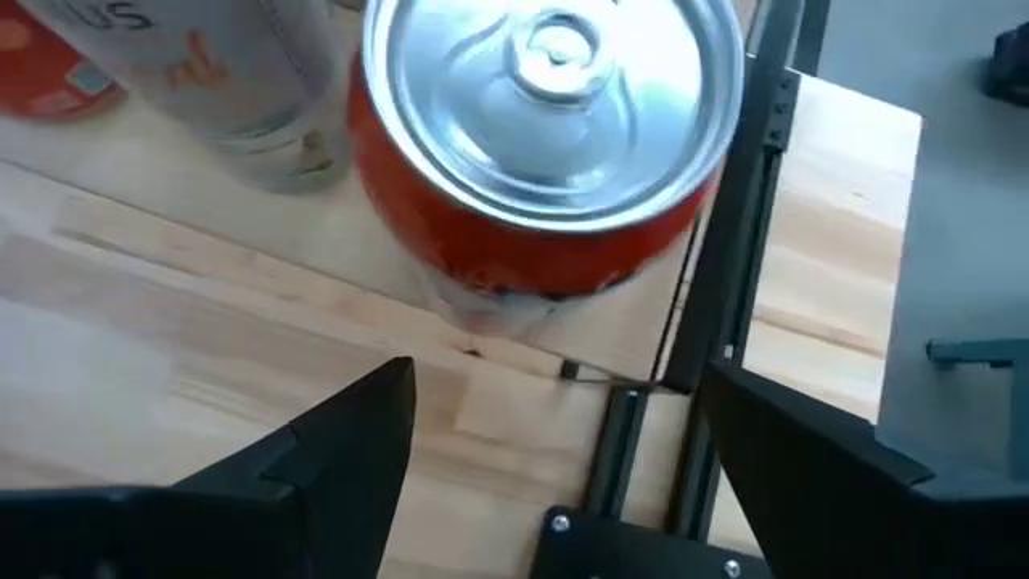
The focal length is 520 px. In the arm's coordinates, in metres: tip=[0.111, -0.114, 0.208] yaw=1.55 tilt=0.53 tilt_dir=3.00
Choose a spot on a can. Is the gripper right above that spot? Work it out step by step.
Can: pixel (55, 89)
Going straight down, the gripper lands at: (515, 380)
Gap right in the picture ≈ -0.157 m
Gap up in the picture ≈ 0.090 m
Picture right, in the arm's axes = (cos(yaw), sin(yaw)) = (cos(1.55), sin(1.55)) = (0.021, 1.000)
Picture up, in the arm's axes = (-sin(yaw), cos(yaw)) = (-1.000, 0.021)
Move = gap right · picture right + gap up · picture up = -0.157 · (0.021, 1.000) + 0.090 · (-1.000, 0.021) = (-0.093, -0.155) m
New position = tip + move = (0.111, -0.114) + (-0.093, -0.155) = (0.018, -0.269) m
Distance to move = √((-0.093)² + (-0.155)²) = 0.181 m
Lined up (within 0.02 m)? 0.181 ≥ 0.02, so no
